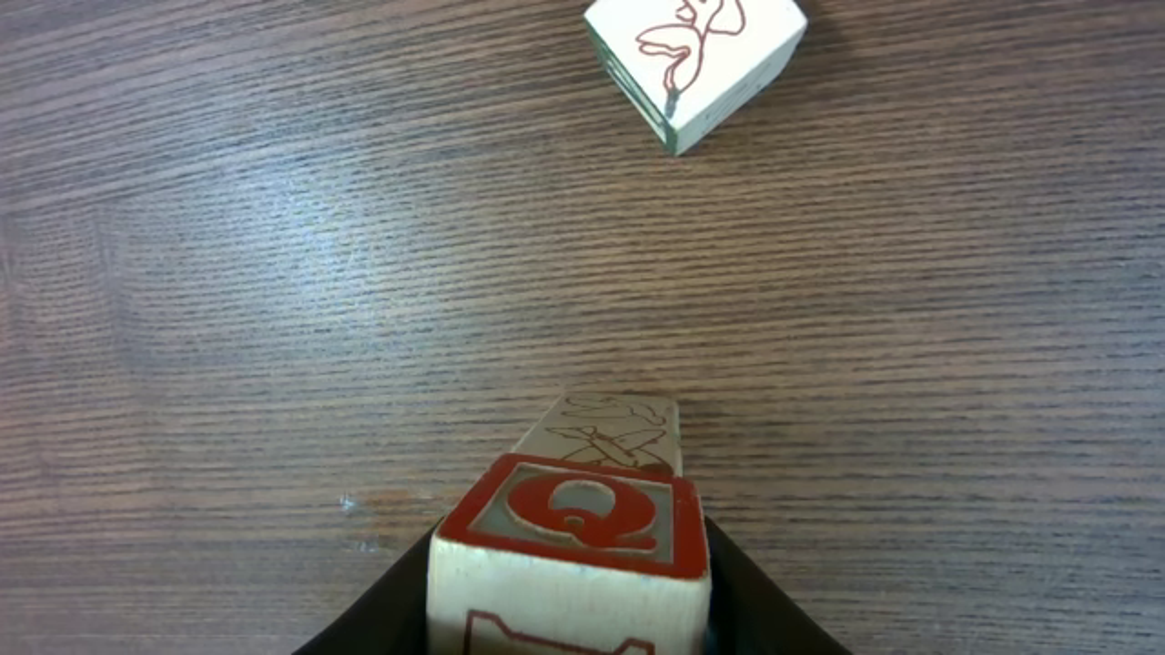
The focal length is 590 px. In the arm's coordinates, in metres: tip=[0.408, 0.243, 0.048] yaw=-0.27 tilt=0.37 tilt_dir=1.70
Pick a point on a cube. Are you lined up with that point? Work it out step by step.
Cube: at (568, 546)
Going straight down, the gripper lands at: (575, 542)
Error right in the image ≈ 0.003 m
Error up in the image ≈ 0.013 m
Image right, in the arm's axes = (cos(yaw), sin(yaw)) = (cos(-0.27), sin(-0.27)) = (0.964, -0.267)
Image up, in the arm's axes = (-sin(yaw), cos(yaw)) = (0.267, 0.964)
Move = error right · image right + error up · image up = 0.003 · (0.964, -0.267) + 0.013 · (0.267, 0.964) = (0.006, 0.012) m
New position = tip + move = (0.408, 0.243) + (0.006, 0.012) = (0.414, 0.255) m
Distance to move = √(0.006² + 0.012²) = 0.013 m
Lined up (within 0.02 m)? 0.013 < 0.02, so yes
